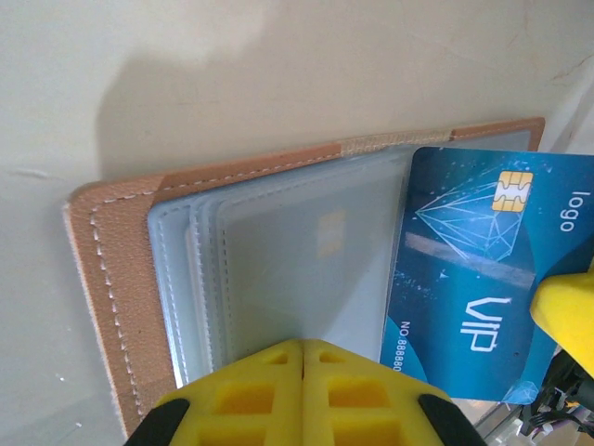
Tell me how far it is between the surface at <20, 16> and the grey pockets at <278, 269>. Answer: The distance is about 6.0 cm.
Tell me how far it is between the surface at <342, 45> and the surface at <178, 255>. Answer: The distance is about 5.7 cm.
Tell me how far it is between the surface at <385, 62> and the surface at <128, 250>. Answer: The distance is about 7.3 cm.
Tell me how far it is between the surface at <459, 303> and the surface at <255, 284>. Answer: The distance is about 6.6 cm.
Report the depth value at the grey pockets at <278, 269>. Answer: Approximately 8.0 cm.
